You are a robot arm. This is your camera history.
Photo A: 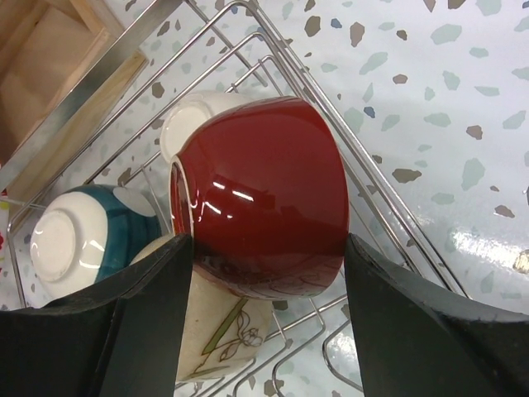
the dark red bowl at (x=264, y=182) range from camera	13.6 centimeters
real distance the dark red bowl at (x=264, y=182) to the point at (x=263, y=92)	18.1 centimeters
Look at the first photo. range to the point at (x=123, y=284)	8.8 centimeters
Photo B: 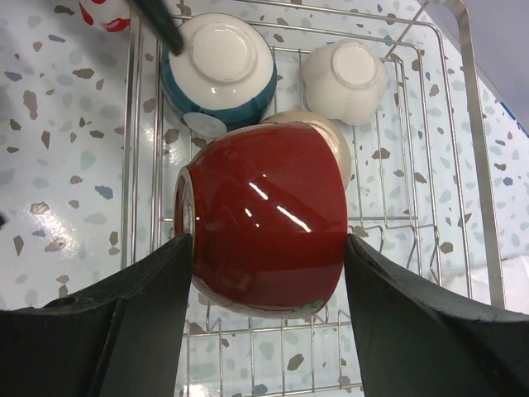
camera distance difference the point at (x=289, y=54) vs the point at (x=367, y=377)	28.6 centimeters
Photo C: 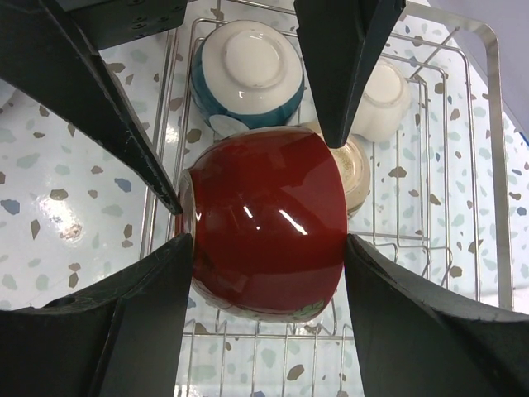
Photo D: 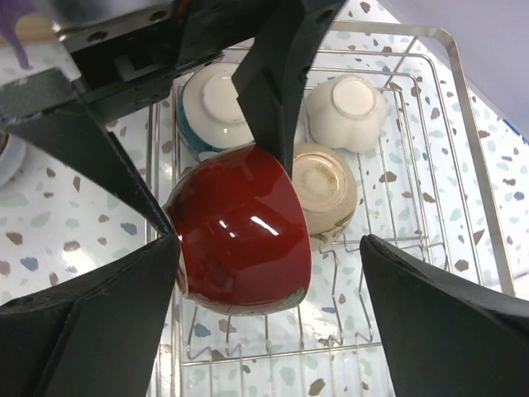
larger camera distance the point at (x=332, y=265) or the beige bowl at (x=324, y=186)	the point at (x=332, y=265)
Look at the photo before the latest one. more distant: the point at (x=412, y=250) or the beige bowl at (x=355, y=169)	the point at (x=412, y=250)
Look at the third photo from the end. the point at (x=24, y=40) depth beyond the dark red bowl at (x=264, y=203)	19.0 centimeters
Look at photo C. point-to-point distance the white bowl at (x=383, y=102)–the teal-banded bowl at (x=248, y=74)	14.6 centimeters
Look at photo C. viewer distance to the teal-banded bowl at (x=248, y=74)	28.0 centimeters
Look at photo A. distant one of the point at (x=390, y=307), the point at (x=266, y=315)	the point at (x=266, y=315)
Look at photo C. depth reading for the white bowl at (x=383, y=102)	33.3 centimeters
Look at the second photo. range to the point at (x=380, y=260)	10.9 centimeters
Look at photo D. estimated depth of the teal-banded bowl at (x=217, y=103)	30.5 centimeters
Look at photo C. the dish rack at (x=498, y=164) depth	30.1 centimeters
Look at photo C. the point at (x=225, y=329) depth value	32.8 centimeters
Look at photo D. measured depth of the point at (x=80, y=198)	35.4 centimeters
